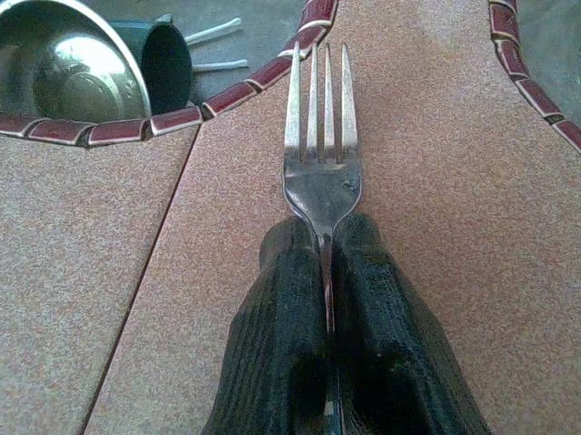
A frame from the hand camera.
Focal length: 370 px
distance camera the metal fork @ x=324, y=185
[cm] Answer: 11.4 cm
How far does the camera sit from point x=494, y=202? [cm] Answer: 11.0 cm
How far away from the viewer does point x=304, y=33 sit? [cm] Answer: 14.6 cm
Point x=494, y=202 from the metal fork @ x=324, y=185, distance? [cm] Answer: 5.2 cm
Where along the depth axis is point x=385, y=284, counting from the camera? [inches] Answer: 2.7 in
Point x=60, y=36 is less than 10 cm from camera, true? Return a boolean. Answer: false
